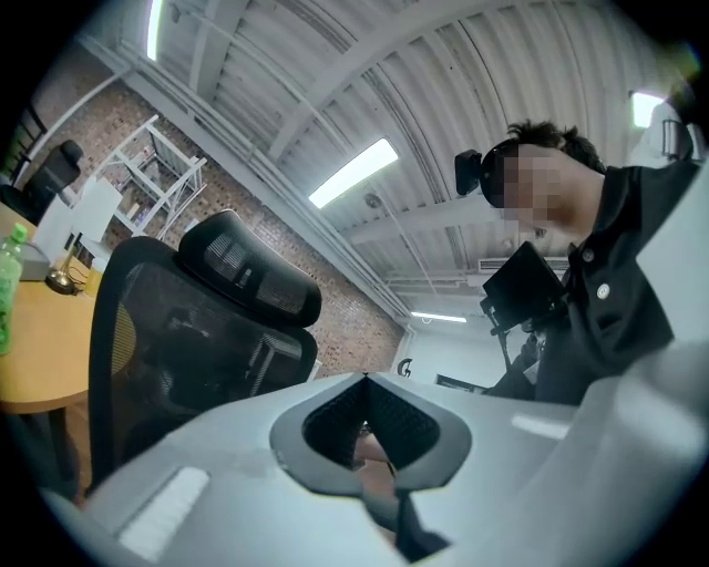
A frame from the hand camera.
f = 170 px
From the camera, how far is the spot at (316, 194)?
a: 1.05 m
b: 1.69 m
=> b
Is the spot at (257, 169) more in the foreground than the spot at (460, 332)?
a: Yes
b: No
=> a
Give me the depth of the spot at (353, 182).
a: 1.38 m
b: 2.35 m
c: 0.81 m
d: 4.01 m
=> a
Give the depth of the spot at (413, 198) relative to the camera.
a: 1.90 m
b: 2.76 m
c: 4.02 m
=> a
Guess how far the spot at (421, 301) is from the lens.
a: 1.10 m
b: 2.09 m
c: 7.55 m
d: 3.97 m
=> d
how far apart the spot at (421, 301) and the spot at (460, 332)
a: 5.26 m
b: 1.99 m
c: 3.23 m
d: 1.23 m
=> d
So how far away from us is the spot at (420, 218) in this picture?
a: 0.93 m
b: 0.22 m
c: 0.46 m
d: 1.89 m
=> d
